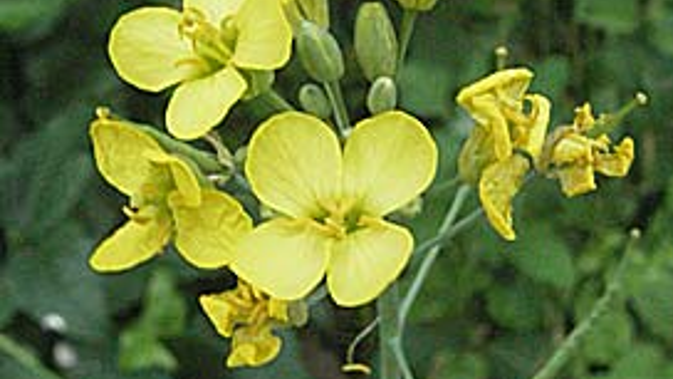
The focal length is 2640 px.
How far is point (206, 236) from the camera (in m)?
0.248
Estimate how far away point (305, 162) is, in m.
0.247
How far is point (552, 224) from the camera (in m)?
0.382
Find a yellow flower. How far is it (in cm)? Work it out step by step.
Location: (332, 204)
Edge pixels: (265, 291), (404, 115)
Span in pixels = √((404 − 265)² + (291 − 115)²) = 224 px
Physical span ≈ 2.1 cm
Distance = focal length × physical span / span in pixels = 2640 × 2.1 / 224 = 24.8 cm
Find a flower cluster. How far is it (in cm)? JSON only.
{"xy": [315, 149], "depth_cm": 24.7}
